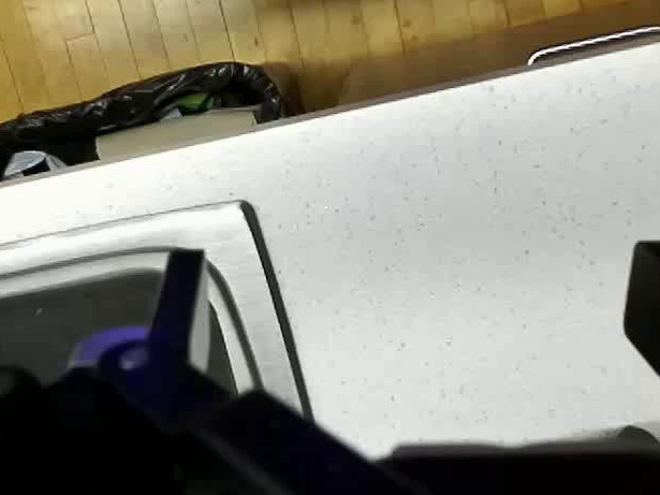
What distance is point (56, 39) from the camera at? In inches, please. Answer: roughly 51.1 inches
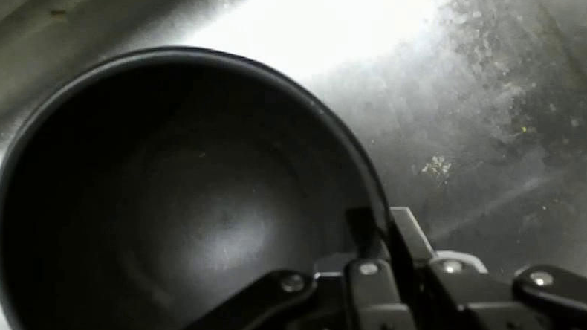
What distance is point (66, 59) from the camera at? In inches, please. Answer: roughly 9.0 inches
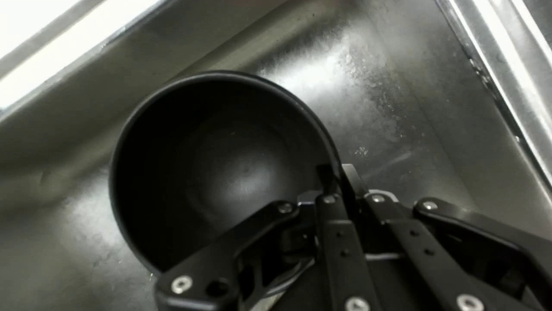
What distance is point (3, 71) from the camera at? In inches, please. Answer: roughly 6.8 inches
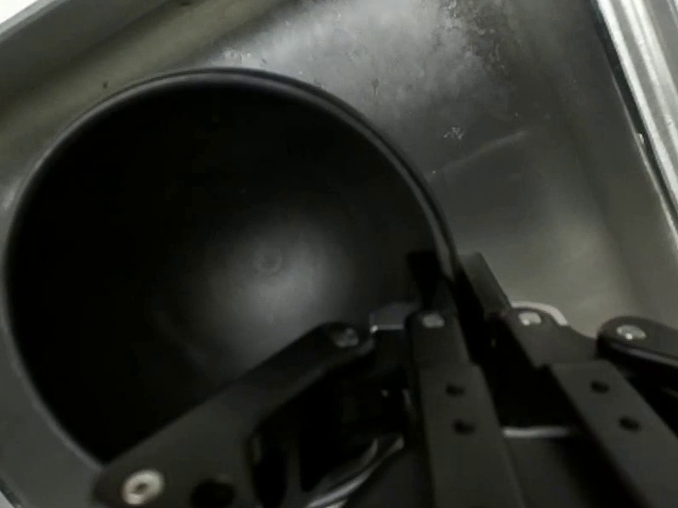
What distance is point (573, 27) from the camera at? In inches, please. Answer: roughly 10.0 inches
